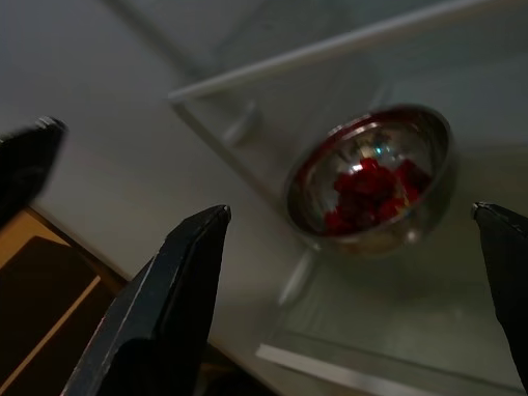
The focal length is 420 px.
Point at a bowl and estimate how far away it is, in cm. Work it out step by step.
Location: (398, 133)
Endpoints: (289, 218), (454, 153)
Size in pixels = √((454 − 289)² + (218 − 153)²) = 177 px
Actual size ≈ 15.6 cm
Distance = focal length × actual size ÷ size in pixels = 420 × 15.6 ÷ 177 = 37.0 cm
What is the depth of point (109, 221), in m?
0.302
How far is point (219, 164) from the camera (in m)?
0.372
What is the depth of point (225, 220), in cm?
10.4
